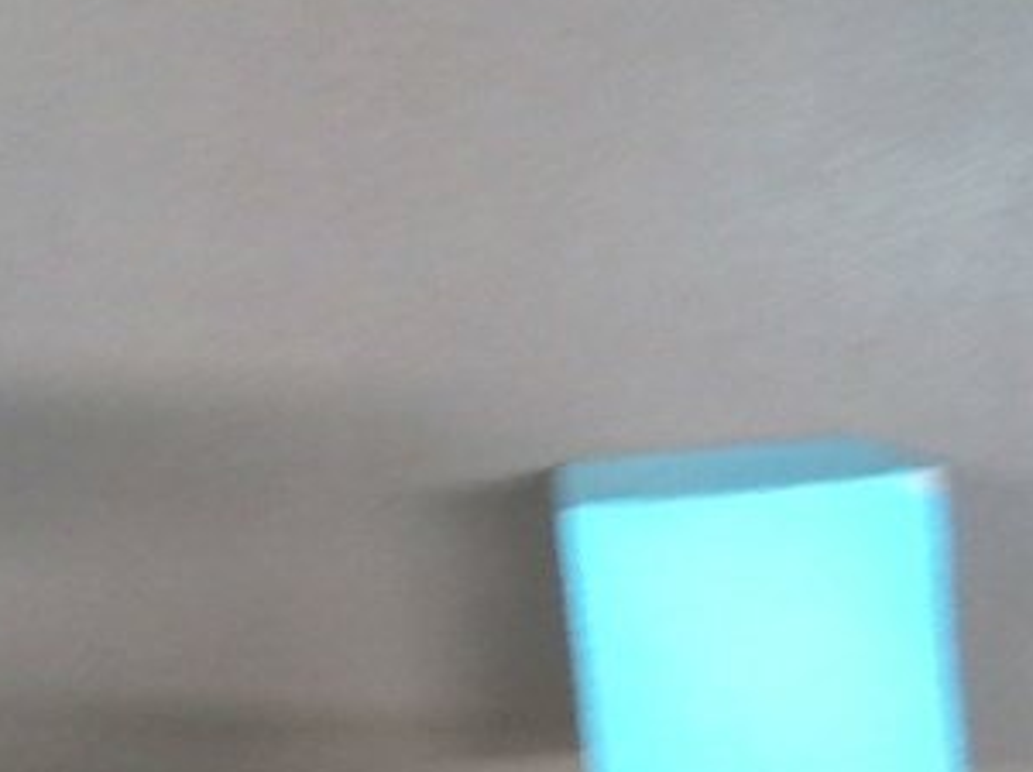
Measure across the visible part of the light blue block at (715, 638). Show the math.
Real span: about 6.2 cm
Opposite edges: (574, 651), (953, 618)
Apparent span = sqrt((953 - 574)^2 + (651 - 618)^2) = 380 px
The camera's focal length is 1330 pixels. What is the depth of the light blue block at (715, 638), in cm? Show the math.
Distance = focal length * real span / apparent span = 1330 * 6.2 / 380 = 21.7 cm
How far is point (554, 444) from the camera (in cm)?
27.5
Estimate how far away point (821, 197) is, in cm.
26.6
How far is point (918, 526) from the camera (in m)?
0.21
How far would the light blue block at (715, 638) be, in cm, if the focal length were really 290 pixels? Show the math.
Distance = focal length * real span / apparent span = 290 * 6.2 / 380 = 4.7 cm
